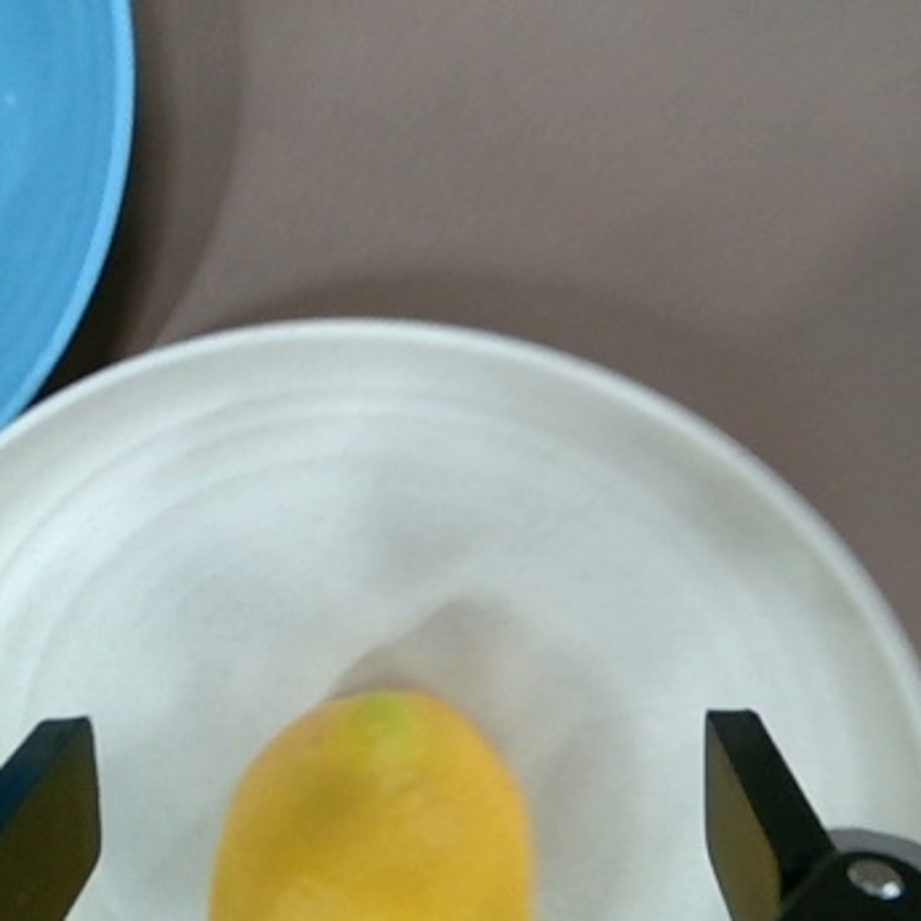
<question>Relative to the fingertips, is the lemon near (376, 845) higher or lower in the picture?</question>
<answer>lower</answer>
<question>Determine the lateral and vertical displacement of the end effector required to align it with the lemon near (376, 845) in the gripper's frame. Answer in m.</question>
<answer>left by 0.005, down by 0.024</answer>
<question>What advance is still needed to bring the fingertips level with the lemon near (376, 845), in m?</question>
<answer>0.006</answer>
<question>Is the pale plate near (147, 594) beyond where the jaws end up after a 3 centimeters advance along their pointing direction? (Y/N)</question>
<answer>Y</answer>
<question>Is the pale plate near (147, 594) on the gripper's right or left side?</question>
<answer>left</answer>
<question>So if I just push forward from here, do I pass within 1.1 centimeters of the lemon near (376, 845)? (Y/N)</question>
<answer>N</answer>
